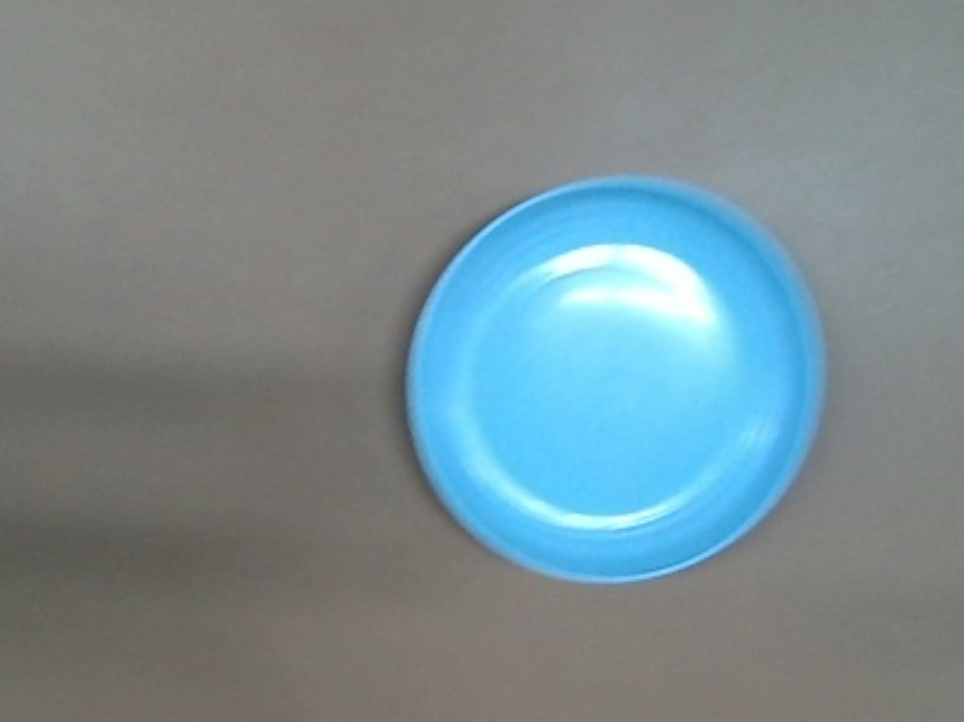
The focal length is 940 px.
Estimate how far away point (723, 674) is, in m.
0.511
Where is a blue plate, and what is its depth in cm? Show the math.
Location: (616, 359)
Opposite edges: (427, 474), (802, 286)
Apparent span = sqrt((802 - 427)^2 + (474 - 286)^2) = 419 px
Physical span: about 20.2 cm
Distance = focal length * physical span / apparent span = 940 * 20.2 / 419 = 45.3 cm
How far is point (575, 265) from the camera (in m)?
0.468
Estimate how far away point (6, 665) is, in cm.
52.7
